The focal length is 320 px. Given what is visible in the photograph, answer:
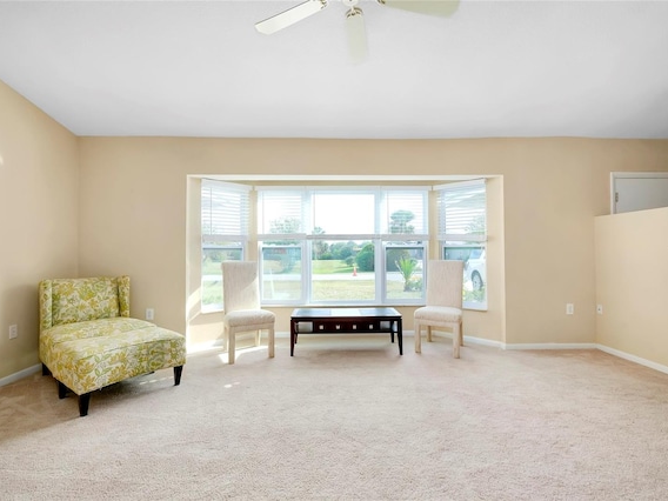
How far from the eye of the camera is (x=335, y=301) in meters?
4.48

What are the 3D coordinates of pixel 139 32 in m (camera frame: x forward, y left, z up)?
(2.28, 1.36, 1.52)

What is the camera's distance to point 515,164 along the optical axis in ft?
12.5

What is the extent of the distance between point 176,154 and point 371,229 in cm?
258

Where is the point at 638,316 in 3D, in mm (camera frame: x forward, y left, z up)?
(3248, -3074, -673)

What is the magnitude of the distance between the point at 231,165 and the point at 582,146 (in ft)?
13.6

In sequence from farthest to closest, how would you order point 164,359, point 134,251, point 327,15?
1. point 134,251
2. point 164,359
3. point 327,15

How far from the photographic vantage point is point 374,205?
449 centimetres

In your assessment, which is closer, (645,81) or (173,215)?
(645,81)

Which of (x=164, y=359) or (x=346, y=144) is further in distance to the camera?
(x=346, y=144)

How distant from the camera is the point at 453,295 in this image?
3890 millimetres

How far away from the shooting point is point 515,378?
9.54ft

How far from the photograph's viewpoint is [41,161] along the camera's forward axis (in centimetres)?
323

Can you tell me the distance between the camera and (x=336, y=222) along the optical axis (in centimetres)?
449

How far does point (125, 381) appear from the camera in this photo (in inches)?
114

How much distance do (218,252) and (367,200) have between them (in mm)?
2111

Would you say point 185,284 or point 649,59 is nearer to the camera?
point 649,59

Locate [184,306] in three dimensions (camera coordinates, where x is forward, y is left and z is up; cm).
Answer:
(376, 173, -65)

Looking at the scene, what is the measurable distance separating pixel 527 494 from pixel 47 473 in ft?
7.90

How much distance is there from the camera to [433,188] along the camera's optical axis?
4.43 metres

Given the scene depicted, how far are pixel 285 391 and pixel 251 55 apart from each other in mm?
2672

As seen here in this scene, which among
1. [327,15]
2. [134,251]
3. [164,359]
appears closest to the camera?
[327,15]

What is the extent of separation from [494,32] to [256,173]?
8.73ft
